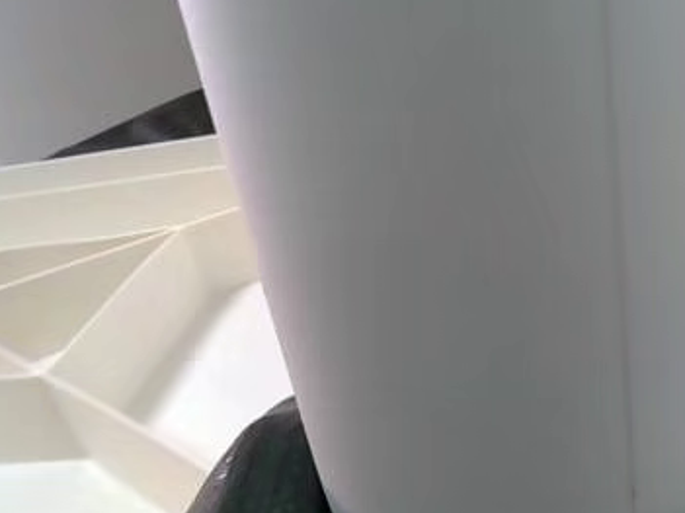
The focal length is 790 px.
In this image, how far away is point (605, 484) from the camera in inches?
2.25

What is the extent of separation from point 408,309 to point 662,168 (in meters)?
0.021

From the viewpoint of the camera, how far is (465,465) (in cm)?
5.7

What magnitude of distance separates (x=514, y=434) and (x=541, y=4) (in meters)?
0.030

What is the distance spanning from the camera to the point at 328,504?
0.226 feet

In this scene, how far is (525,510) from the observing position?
57 mm

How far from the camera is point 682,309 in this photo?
0.187ft

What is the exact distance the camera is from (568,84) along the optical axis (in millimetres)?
52

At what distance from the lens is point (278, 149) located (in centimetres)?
5.9

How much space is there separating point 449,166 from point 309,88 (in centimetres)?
1.1

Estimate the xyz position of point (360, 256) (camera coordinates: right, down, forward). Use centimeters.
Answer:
(0.1, 0.0, 5.7)

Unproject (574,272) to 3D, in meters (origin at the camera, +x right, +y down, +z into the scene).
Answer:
(0.016, 0.001, 0.054)

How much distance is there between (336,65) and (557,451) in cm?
3.2

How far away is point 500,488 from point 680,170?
0.089 ft

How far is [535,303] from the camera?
0.054 metres

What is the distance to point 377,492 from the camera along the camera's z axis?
0.204ft

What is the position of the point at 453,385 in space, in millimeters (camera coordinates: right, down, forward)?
(8, 9, 56)

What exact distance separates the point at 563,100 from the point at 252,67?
22mm
